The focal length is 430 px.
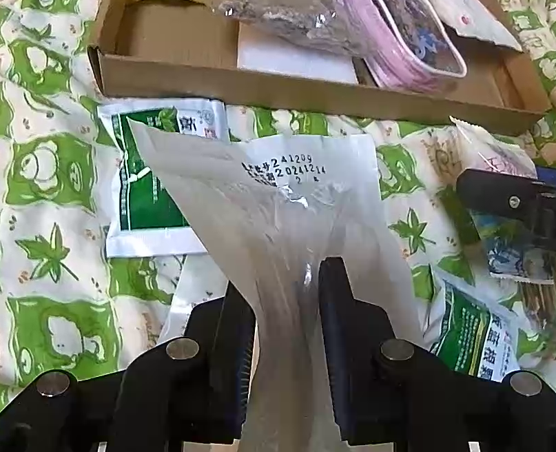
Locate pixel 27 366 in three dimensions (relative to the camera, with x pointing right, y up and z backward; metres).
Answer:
(-0.093, -0.056, -0.134)

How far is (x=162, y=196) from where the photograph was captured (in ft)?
0.568

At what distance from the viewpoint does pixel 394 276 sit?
0.138 metres

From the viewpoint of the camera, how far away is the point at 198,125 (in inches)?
7.70

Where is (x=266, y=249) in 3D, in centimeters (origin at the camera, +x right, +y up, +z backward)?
(-0.3, -0.6, -11.2)

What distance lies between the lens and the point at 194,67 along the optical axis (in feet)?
0.605

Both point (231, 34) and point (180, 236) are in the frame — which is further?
point (231, 34)

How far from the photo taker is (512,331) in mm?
200

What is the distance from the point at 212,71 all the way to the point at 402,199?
0.121 meters

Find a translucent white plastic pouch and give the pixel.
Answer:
(278, 202)

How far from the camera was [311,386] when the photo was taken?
0.367ft

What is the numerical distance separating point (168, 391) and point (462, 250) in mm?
193

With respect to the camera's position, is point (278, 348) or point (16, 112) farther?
point (16, 112)

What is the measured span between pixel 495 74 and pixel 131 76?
0.279m

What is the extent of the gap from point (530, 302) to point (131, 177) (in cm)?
22.3

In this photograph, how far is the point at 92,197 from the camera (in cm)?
17.2

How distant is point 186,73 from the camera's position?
0.619ft

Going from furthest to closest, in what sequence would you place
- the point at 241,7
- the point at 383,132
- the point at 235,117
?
the point at 383,132 > the point at 235,117 > the point at 241,7
